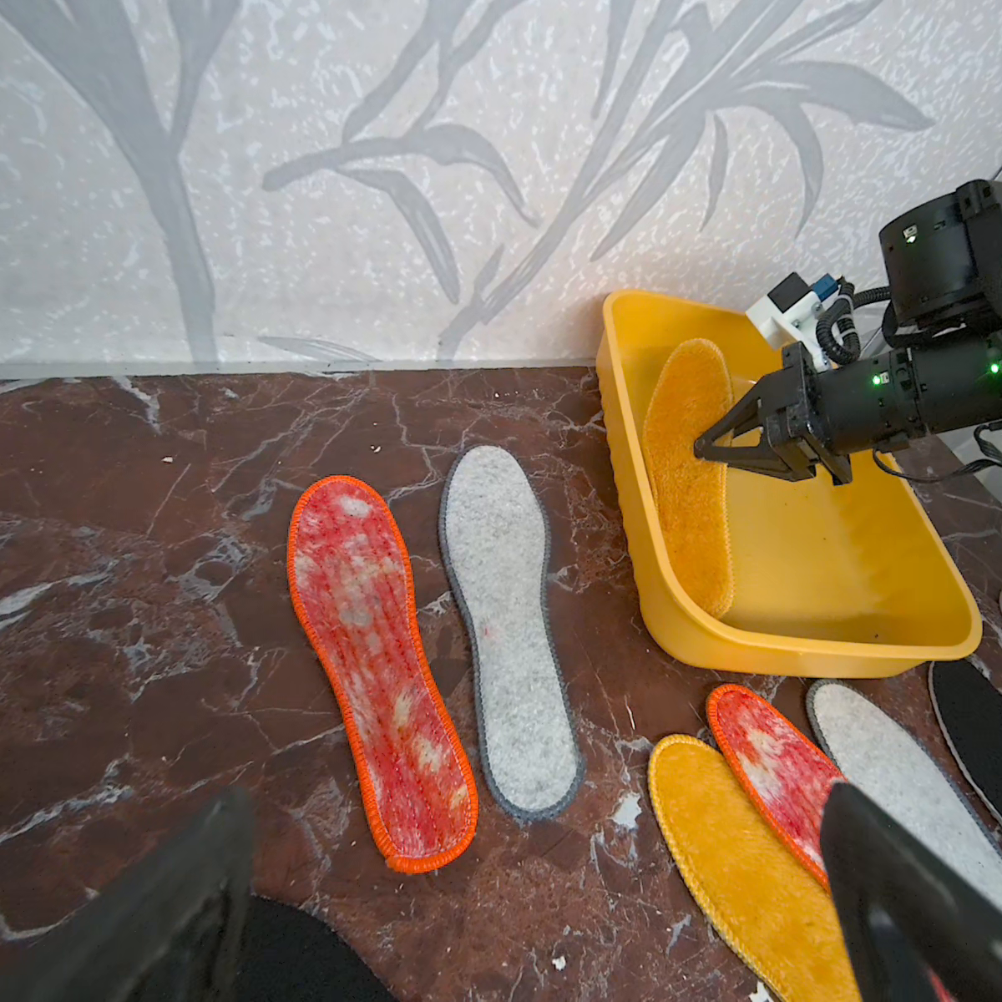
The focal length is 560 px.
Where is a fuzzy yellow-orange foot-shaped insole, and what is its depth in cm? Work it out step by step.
Location: (764, 899)
Opposite edges: (705, 913), (788, 849)
Size in the image = √((788 - 705)² + (913 - 849)²) = 105 px
Physical size ≈ 6.0 cm
Depth = focal length · physical size / size in the image = 560 · 6.0 / 105 = 32.0 cm
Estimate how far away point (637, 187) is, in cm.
49.7
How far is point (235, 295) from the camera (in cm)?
44.1
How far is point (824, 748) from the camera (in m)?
0.376
